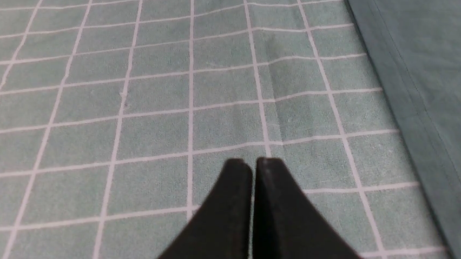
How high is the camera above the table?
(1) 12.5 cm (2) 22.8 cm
(2)
